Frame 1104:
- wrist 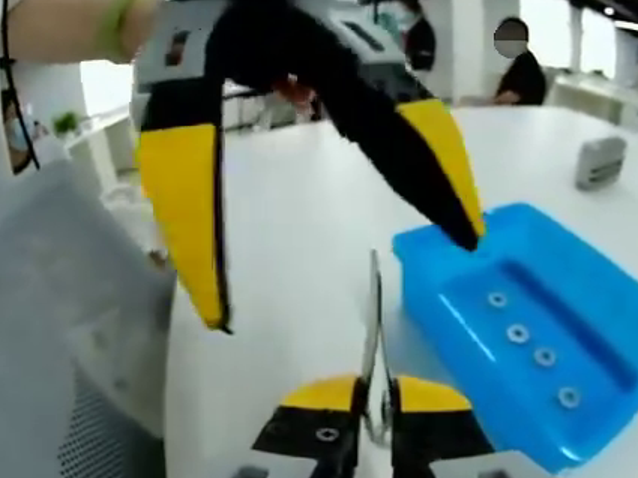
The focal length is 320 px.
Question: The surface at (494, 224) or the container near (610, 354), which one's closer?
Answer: The container near (610, 354).

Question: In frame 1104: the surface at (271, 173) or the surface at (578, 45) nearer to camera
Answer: The surface at (271, 173).

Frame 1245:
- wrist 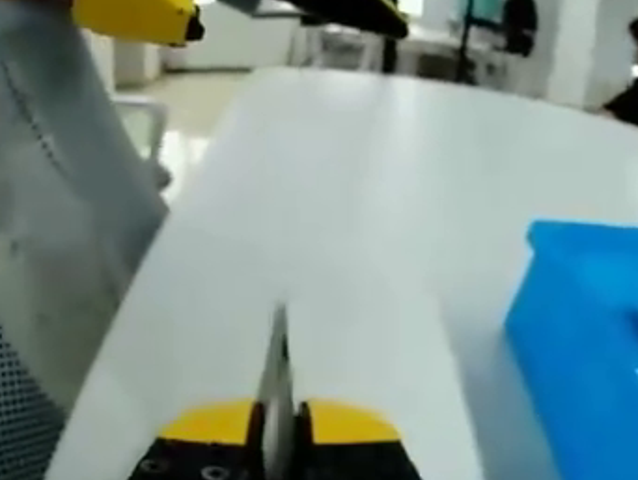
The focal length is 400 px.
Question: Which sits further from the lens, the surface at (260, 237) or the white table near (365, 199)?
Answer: The white table near (365, 199).

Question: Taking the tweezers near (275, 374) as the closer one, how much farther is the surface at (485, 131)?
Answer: 29.5 cm.

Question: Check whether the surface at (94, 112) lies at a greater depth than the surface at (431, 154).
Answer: No.

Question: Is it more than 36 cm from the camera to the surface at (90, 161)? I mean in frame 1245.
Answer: No.

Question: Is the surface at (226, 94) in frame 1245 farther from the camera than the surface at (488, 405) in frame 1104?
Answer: Yes.

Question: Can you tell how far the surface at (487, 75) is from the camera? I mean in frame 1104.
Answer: 306.5 cm.

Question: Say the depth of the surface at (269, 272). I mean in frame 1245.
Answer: 19.4 cm.

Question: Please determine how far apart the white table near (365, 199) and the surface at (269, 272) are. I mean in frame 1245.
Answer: 10.1 cm.

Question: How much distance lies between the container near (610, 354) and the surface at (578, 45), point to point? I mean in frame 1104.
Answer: 616.0 cm.

